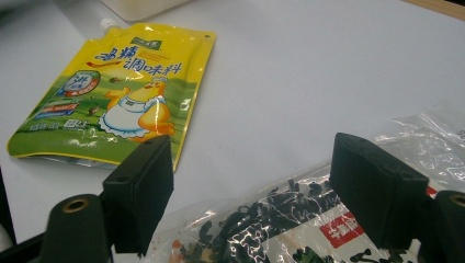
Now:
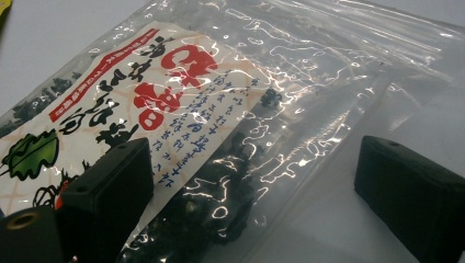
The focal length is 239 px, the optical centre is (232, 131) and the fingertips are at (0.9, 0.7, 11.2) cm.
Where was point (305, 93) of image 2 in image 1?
out of view
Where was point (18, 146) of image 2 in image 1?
[302, 260]
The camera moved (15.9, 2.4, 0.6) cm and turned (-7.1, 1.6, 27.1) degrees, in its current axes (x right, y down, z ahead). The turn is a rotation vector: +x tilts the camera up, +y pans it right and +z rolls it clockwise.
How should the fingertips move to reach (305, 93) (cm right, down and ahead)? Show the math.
Match in image 1: out of view, so can't triangulate
Depth by eye ~ 12.1 cm
Right of the camera = (x - centre x) * depth / focal length = (305 - 232) * 12.1 / 239 = 3.7 cm
Down from the camera = (y - centre y) * depth / focal length = (93 - 131) * 12.1 / 239 = -1.9 cm
Offset = (right, down, depth) - fingertips = (3.7, -1.9, 12.1) - (0.9, 0.7, 11.2) = (2.8, -2.6, 0.9) cm
Would closing now pinch that exact spot? no
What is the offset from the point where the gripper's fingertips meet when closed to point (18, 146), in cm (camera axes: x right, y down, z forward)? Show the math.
Match in image 1: (302, 260)
Lens distortion: small
Corrected for the turn = (302, 260) rotated by (7.1, -1.6, -27.1) degrees = (333, 183)
Disparity in x = 333 - 18 = 315 px
Pixels from centre = 333 - 232 = 101 px
Depth = (focal length * move right - pixels from centre * move ahead) / disparity = (239 * 15.9 - 101 * 0.6) / 315 = (3800.1 - 60.6) / 315 = 3739.5 / 315 = 11.9 cm
Right of the camera ~ -10.8 cm
Down from the camera ~ 0.8 cm
Offset = (right, down, depth) - fingertips = (-10.8, 0.8, 11.9) - (0.9, 0.7, 11.2) = (-11.7, 0.1, 0.7) cm
Would closing now pinch that exact spot? no
